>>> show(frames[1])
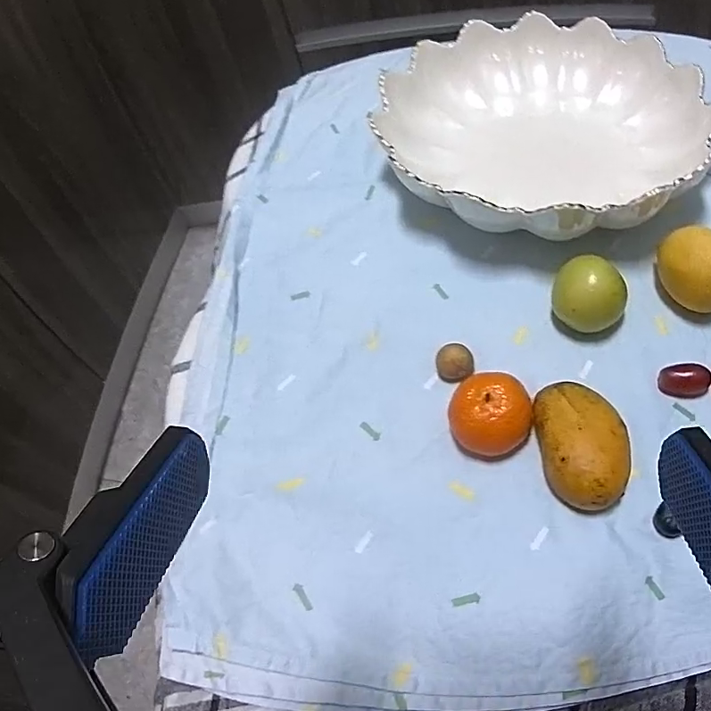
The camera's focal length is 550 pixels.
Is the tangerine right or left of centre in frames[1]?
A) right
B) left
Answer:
A) right
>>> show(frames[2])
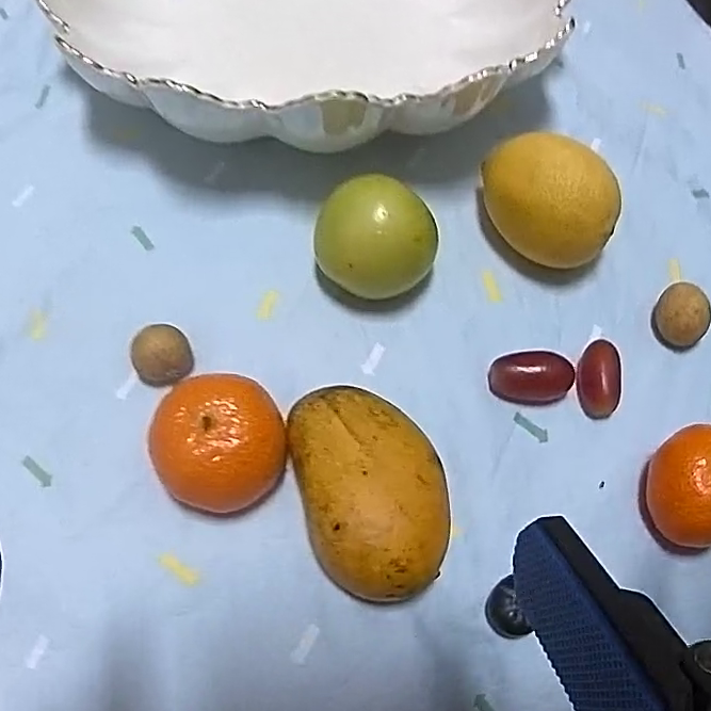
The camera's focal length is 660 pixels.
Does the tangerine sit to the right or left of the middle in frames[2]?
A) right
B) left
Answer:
B) left
